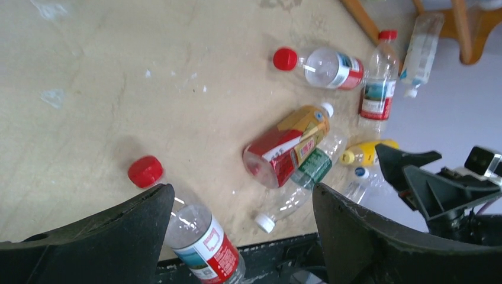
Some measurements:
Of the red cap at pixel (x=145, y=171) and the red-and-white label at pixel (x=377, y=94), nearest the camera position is the red cap.
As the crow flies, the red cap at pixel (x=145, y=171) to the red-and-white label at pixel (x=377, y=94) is 51 centimetres.
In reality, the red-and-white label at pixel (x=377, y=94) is 7 centimetres wide.
